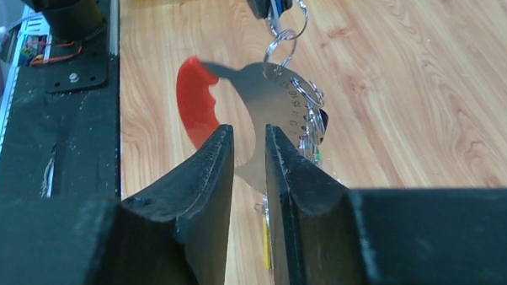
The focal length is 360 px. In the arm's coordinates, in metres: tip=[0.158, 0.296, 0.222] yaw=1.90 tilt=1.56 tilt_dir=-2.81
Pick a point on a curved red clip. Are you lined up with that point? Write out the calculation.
Curved red clip: pixel (194, 103)
Spot straight below the gripper: (241, 264)
Offset right in the picture ≈ -0.029 m
Offset up in the picture ≈ 0.057 m
Picture right, in the arm's axes = (cos(yaw), sin(yaw)) = (cos(1.90), sin(1.90)) = (-0.323, 0.946)
Picture up, in the arm's axes = (-sin(yaw), cos(yaw)) = (-0.946, -0.323)
Move = offset right × picture right + offset up × picture up = -0.029 × (-0.323, 0.946) + 0.057 × (-0.946, -0.323) = (-0.045, -0.046) m
Target = tip + move = (0.158, 0.296) + (-0.045, -0.046) = (0.113, 0.250) m
Length of the move = √((-0.045)² + (-0.046)²) = 0.064 m
Lined up (within 0.02 m)? 0.064 ≥ 0.02, so no
